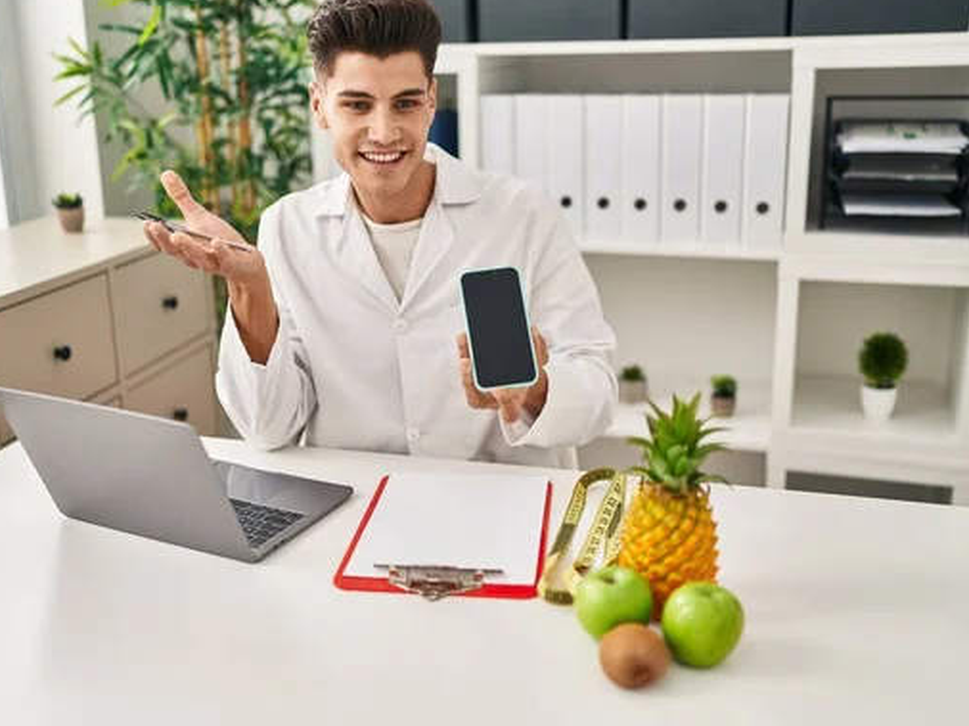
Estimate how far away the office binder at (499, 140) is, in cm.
263.9
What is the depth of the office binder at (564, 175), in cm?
259.6
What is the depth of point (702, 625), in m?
1.037
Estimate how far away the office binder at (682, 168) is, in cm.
251.0
